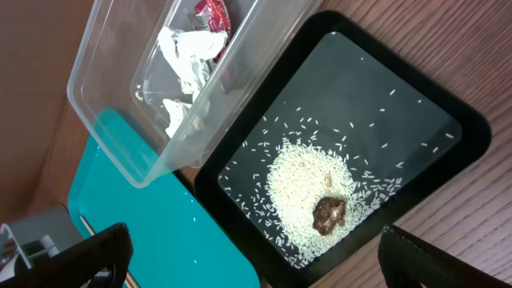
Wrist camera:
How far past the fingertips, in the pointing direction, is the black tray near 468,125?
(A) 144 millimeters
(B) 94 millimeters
(A)
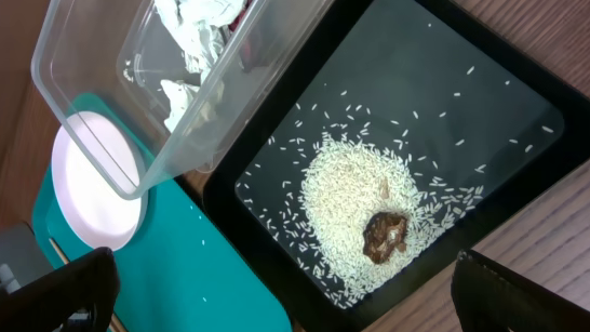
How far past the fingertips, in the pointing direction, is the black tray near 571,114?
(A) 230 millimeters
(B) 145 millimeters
(B)
